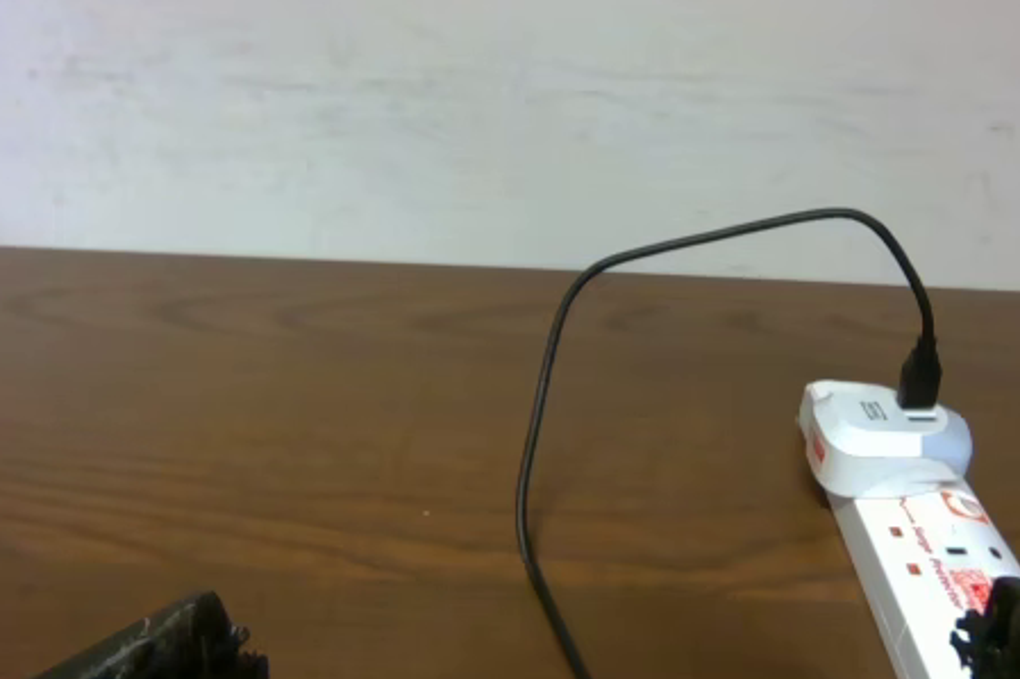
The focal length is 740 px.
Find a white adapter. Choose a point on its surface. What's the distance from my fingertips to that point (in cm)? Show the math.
Where the fingertips would meet: pixel (589, 657), depth ≈ 9.5 cm
White adapter: pixel (887, 455), depth ≈ 32.6 cm
Ahead = object depth - fingertip depth = 32.6 - 9.5 = 23.1 cm
Right of the fingertips ≈ 13.1 cm
Down from the fingertips ≈ -0.5 cm
Distance = √(ahead² + right² + down²) = √(23.1² + 13.1² + (-0.5)²) = 26.6 cm
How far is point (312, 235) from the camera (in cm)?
59.8
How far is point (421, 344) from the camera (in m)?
0.501
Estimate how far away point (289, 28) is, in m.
0.520
